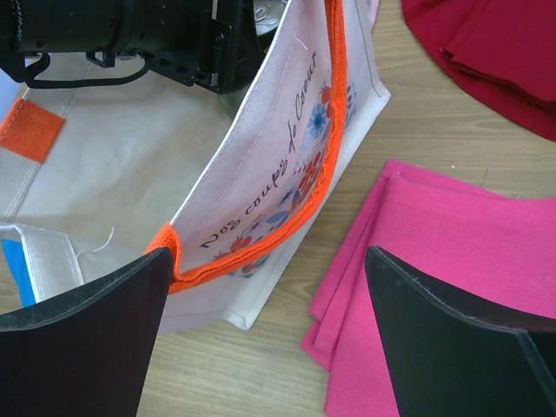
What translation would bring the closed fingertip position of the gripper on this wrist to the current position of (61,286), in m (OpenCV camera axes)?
(-0.124, 0.026, 0.051)

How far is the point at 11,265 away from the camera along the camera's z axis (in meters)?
0.530

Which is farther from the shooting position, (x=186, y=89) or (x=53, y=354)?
(x=186, y=89)

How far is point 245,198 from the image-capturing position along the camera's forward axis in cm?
22.2

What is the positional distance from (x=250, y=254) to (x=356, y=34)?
231 mm

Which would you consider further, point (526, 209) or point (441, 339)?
point (526, 209)

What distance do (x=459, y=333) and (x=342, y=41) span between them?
213 mm

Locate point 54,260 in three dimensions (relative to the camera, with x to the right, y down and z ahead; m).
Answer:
(-0.139, 0.031, 0.207)

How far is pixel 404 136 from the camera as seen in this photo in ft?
1.340

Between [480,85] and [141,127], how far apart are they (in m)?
0.378

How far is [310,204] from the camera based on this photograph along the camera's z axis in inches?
11.39

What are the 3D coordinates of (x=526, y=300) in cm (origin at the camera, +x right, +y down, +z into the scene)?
(22.0, 8.1, 30.2)

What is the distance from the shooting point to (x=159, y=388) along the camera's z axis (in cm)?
41.4

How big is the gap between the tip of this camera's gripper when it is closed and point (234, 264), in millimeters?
81

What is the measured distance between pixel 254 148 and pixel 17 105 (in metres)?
0.175

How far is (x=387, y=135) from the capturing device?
0.415m

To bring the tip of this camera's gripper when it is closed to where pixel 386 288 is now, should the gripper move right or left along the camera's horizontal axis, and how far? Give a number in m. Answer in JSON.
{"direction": "right", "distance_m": 0.044}

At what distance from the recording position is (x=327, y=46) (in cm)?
26.1

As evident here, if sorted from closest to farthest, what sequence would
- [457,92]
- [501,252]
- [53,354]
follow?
[53,354], [501,252], [457,92]

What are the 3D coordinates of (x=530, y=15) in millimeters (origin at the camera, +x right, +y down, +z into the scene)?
(274, -213, 370)

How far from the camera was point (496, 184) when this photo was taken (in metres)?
0.362

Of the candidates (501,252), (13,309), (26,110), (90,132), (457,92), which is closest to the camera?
(26,110)

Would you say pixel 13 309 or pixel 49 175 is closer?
pixel 49 175

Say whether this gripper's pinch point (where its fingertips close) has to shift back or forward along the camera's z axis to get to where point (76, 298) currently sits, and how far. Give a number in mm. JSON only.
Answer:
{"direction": "back", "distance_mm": 60}

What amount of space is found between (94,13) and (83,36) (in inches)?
0.56

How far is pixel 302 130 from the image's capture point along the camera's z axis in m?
0.263

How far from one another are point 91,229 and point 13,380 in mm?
272
